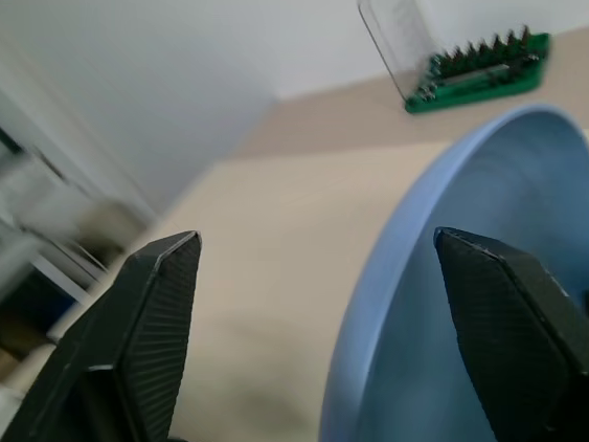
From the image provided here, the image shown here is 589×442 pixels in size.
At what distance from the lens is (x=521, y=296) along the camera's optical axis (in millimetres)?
69

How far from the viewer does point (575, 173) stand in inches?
6.78

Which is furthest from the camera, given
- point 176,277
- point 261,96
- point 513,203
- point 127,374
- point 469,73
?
point 261,96

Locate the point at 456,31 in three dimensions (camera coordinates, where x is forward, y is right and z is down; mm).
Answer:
(569, 221, -258)

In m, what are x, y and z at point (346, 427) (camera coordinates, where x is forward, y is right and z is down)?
(0.087, 0.011, 0.043)

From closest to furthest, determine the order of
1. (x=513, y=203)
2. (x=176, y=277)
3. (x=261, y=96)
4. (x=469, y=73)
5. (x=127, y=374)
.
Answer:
1. (x=127, y=374)
2. (x=176, y=277)
3. (x=513, y=203)
4. (x=469, y=73)
5. (x=261, y=96)

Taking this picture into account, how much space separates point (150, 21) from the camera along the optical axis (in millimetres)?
834

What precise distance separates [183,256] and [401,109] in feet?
1.71

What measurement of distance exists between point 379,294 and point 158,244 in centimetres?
5.0

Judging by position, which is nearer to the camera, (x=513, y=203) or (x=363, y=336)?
(x=363, y=336)

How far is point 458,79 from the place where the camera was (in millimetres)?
509

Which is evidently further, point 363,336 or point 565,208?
point 565,208

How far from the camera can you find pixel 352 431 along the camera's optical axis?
86mm

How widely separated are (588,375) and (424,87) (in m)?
0.53

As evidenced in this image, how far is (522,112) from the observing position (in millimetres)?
141

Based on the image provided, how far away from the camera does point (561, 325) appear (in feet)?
0.21

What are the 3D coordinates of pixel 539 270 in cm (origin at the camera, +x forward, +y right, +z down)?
(7.4, 4.3, 0.9)

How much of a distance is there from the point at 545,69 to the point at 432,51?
0.627 feet

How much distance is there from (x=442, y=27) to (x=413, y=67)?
61mm

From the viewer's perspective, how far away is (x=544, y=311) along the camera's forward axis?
0.07 metres

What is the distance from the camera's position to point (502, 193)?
6.15 inches

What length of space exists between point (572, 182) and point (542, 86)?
0.32 m
